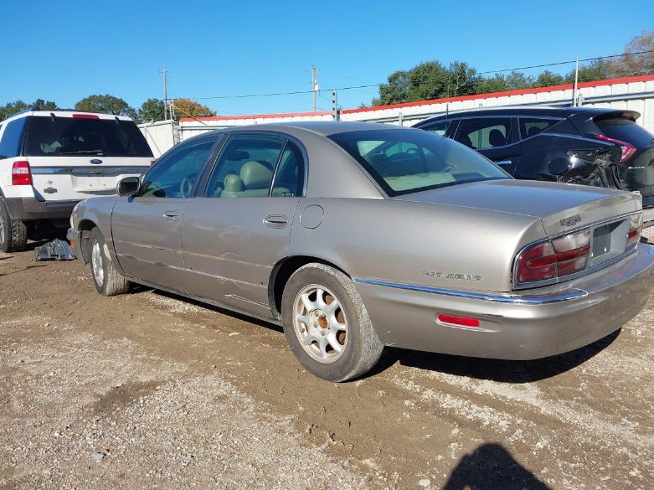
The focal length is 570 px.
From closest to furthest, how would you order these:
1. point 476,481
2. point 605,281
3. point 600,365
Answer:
point 476,481
point 605,281
point 600,365

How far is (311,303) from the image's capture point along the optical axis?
342cm

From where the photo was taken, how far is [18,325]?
15.8 feet

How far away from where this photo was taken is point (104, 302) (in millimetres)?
5500

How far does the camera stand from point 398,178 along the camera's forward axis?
335 cm

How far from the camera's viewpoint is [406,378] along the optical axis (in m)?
3.50

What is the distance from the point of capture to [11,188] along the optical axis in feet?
25.2

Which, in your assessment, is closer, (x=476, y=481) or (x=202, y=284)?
(x=476, y=481)

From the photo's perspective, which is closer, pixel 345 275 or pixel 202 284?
pixel 345 275

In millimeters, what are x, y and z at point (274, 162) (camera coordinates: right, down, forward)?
(-359, -564, 3858)

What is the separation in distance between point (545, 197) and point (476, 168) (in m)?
0.91

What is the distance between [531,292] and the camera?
2.66 m

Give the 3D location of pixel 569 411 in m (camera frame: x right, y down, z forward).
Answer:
(1.29, 0.89, 2.99)

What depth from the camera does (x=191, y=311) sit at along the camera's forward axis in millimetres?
5140

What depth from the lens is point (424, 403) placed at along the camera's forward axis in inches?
124

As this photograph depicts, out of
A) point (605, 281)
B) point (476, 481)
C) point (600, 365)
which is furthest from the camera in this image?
point (600, 365)

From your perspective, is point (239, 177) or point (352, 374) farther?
point (239, 177)

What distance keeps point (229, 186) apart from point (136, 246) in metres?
1.29

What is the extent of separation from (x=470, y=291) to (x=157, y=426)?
1752mm

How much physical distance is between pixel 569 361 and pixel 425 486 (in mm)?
1764

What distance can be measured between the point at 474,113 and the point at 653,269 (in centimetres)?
427

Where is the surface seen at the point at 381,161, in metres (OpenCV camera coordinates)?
(0.34, -0.52, 3.51)

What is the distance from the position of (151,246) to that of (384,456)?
284 centimetres
